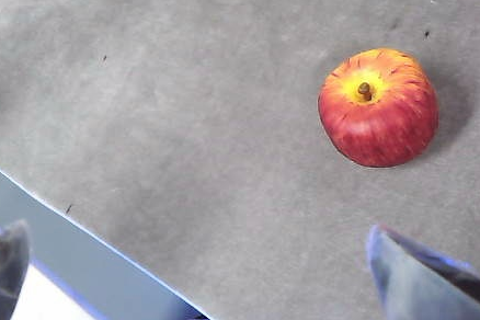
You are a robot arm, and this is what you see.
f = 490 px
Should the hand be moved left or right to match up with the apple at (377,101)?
right
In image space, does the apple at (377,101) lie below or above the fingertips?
above
